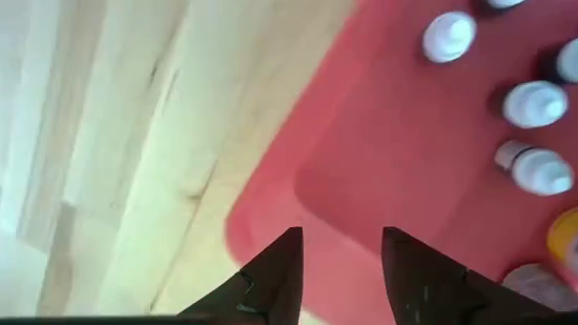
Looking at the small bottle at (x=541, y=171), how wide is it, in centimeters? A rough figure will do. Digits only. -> 2
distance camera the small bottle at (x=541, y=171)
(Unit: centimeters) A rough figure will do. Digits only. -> 14
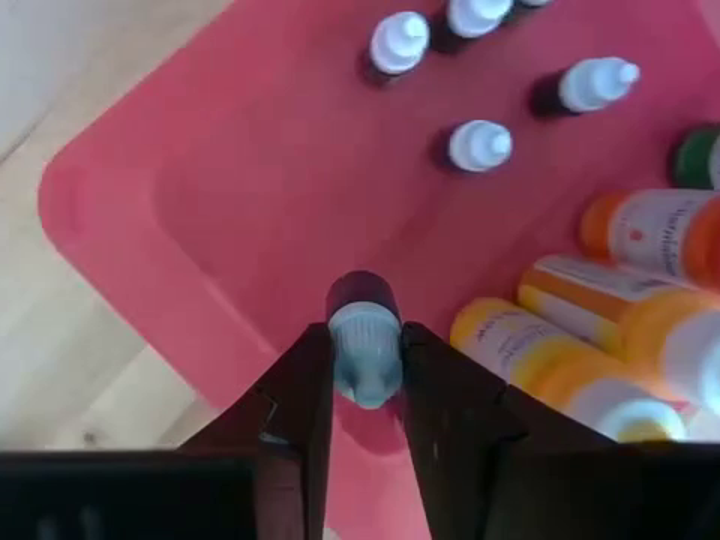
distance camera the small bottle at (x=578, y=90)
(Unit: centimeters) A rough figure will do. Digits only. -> 17
